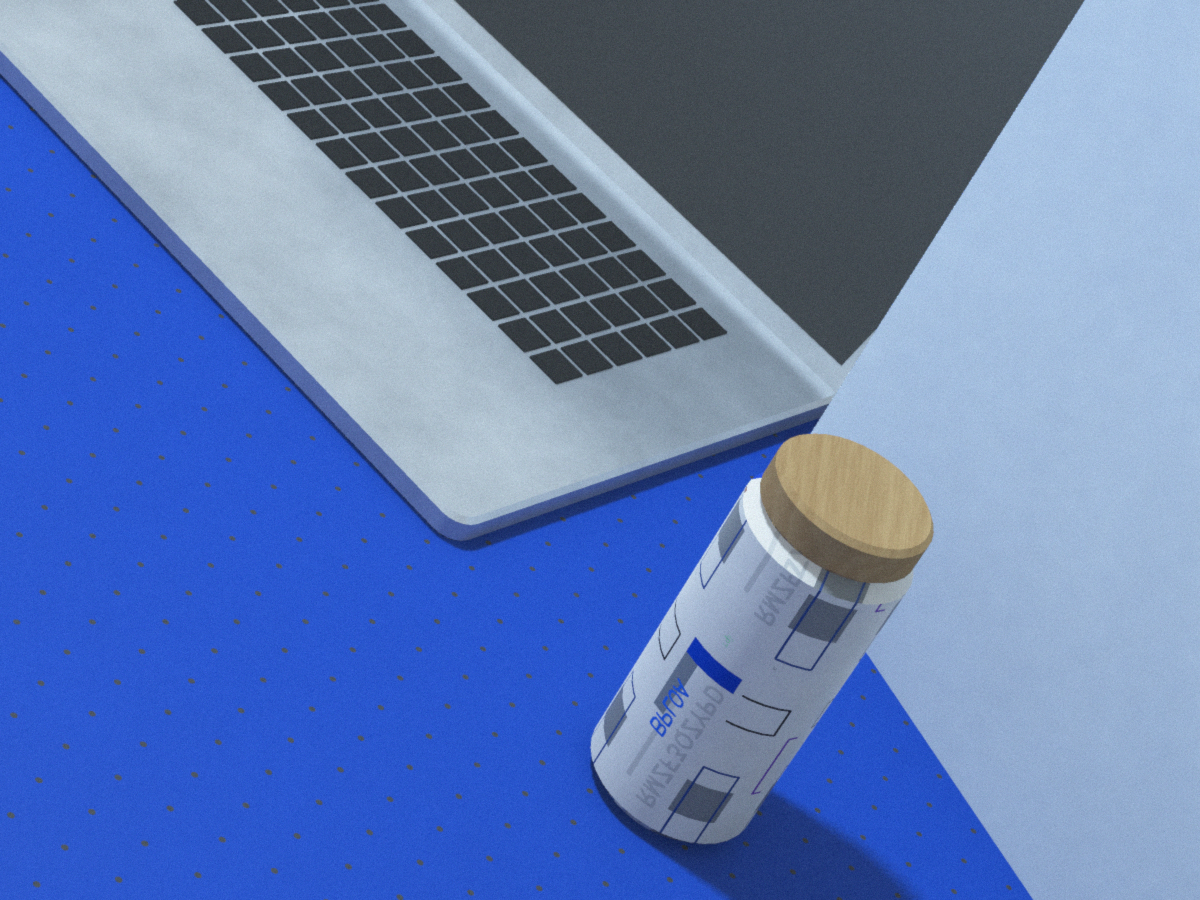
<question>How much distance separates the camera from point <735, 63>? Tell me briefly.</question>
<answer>Looks like 1.28 m.</answer>
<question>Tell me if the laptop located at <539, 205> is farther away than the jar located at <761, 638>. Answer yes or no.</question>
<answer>yes</answer>
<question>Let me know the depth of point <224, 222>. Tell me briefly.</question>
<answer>1.14 m from the camera.</answer>
